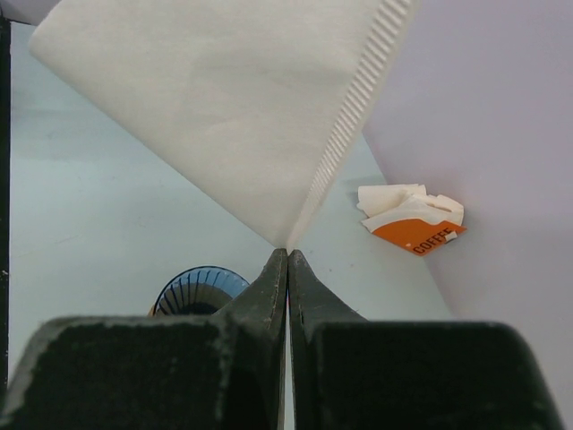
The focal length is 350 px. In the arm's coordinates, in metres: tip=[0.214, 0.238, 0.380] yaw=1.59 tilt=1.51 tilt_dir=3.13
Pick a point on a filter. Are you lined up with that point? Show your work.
Filter: pixel (234, 98)
Spot straight below the gripper: (155, 389)
Offset right in the picture ≈ -0.036 m, ignoring height (the point only appears right of the landing spot because of the viewpoint)
Offset up in the picture ≈ 0.066 m
Picture right, in the arm's axes = (cos(yaw), sin(yaw)) = (cos(1.59), sin(1.59)) = (-0.019, 1.000)
Picture up, in the arm's axes = (-sin(yaw), cos(yaw)) = (-1.000, -0.019)
Move = offset right × picture right + offset up × picture up = -0.036 × (-0.019, 1.000) + 0.066 × (-1.000, -0.019) = (-0.065, -0.037) m
Target = tip + move = (0.214, 0.238) + (-0.065, -0.037) = (0.149, 0.201) m
Distance to move = √((-0.065)² + (-0.037)²) = 0.075 m
Lined up (within 0.02 m)? 0.075 ≥ 0.02, so no
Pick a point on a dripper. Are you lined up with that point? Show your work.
Dripper: pixel (192, 288)
Spot straight below the gripper: (155, 389)
Offset right in the picture ≈ -0.005 m, ignoring height (the point only appears right of the landing spot because of the viewpoint)
Offset up in the picture ≈ 0.061 m
Picture right, in the arm's axes = (cos(yaw), sin(yaw)) = (cos(1.59), sin(1.59)) = (-0.019, 1.000)
Picture up, in the arm's axes = (-sin(yaw), cos(yaw)) = (-1.000, -0.019)
Move = offset right × picture right + offset up × picture up = -0.005 × (-0.019, 1.000) + 0.061 × (-1.000, -0.019) = (-0.061, -0.006) m
Target = tip + move = (0.214, 0.238) + (-0.061, -0.006) = (0.153, 0.232) m
Distance to move = √((-0.061)² + (-0.006)²) = 0.061 m
Lined up (within 0.02 m)? 0.061 ≥ 0.02, so no
